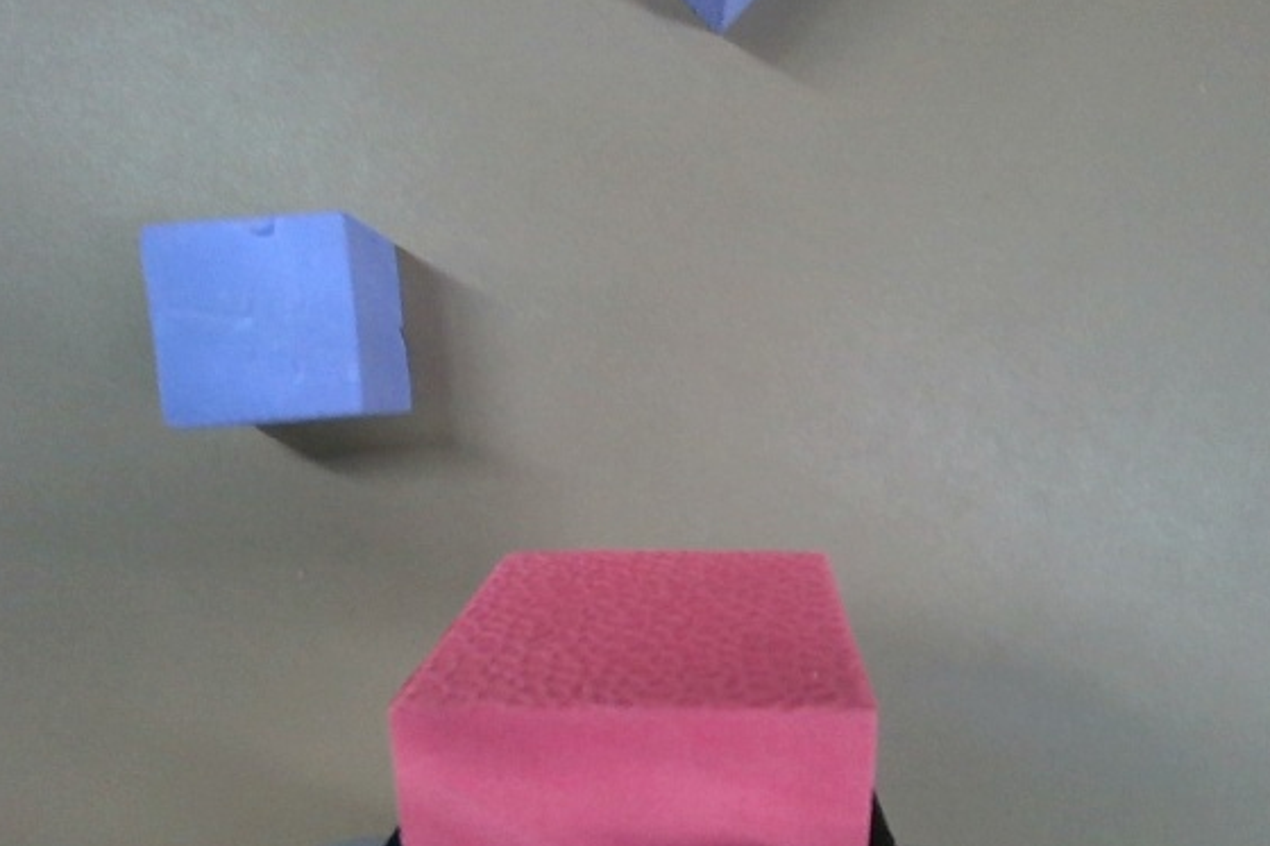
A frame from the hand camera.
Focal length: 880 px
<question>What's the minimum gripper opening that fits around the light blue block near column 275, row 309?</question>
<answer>Roughly 2.9 inches</answer>
